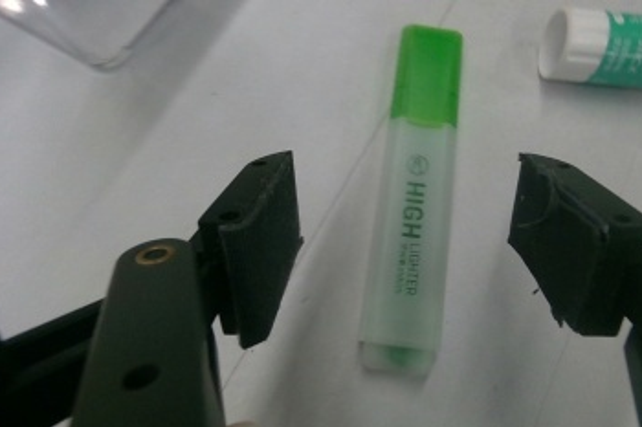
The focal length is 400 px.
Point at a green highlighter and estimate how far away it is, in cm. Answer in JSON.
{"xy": [408, 261], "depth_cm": 12.1}
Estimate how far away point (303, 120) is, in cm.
14.7
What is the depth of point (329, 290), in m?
0.132
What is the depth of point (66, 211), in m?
0.134
